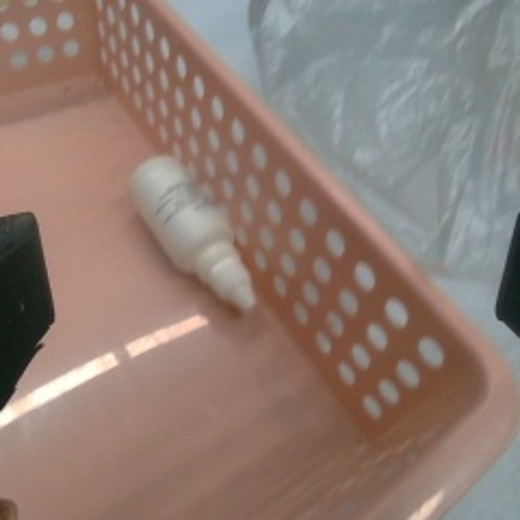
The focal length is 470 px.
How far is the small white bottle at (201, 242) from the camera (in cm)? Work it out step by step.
True size ≈ 8.0 cm
Edges: (139, 170), (254, 303)
Apparent size = sqrt((254 - 139)^2 + (303 - 170)^2) = 176 px
Depth = focal length * true size / apparent size = 470 * 8.0 / 176 = 21.4 cm
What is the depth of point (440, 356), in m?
0.132
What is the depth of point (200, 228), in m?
0.199
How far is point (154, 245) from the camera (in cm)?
22.4
